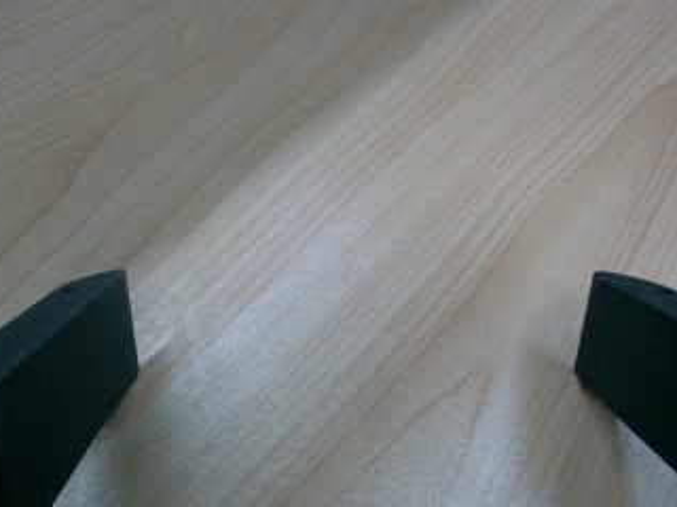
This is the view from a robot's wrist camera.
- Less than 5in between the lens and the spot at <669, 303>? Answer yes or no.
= yes
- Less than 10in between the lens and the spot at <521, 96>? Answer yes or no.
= yes
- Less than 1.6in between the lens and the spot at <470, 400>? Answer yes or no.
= no
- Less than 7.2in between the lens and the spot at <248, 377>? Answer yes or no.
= yes
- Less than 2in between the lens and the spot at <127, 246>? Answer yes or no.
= no
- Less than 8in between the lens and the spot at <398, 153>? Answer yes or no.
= yes
